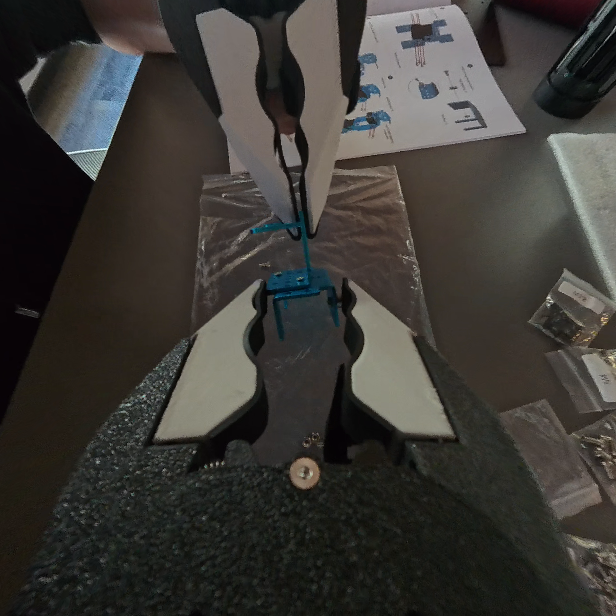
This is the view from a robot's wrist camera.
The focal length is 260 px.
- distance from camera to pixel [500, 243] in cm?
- Roughly 21.1cm from the viewpoint.
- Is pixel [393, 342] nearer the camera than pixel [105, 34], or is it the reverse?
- Pixel [393, 342] is the nearer one.
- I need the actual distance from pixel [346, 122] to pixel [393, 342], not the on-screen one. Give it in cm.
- Somewhere around 25.9cm.
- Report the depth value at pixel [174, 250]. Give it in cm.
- Maybe 21.2cm.
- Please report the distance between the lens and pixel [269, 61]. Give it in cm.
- I'd say 14.4cm.
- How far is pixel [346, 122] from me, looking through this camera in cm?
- It's about 25.8cm away.
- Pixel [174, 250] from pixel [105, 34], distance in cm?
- I get 28.1cm.
